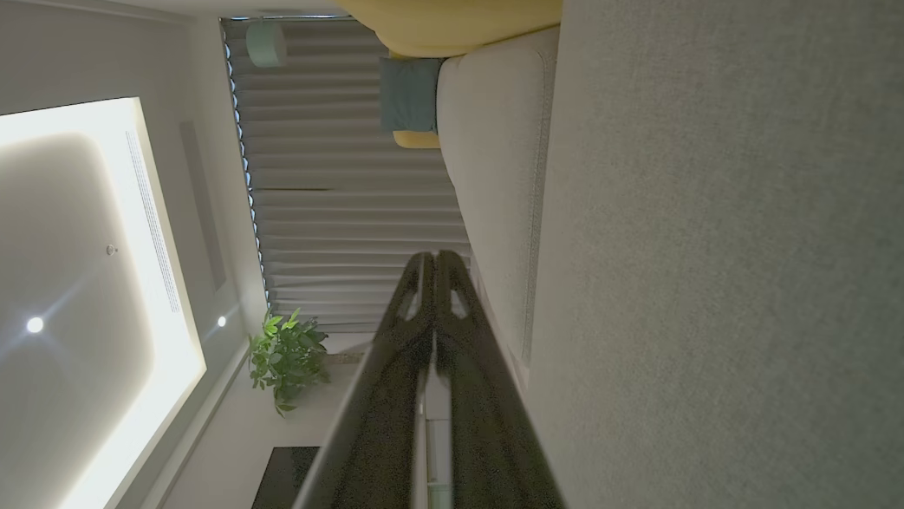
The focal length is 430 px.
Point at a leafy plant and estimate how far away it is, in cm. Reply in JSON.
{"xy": [287, 357], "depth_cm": 352.4}
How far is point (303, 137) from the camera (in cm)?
375.4
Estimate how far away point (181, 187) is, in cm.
334.9
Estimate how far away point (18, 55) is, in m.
1.93
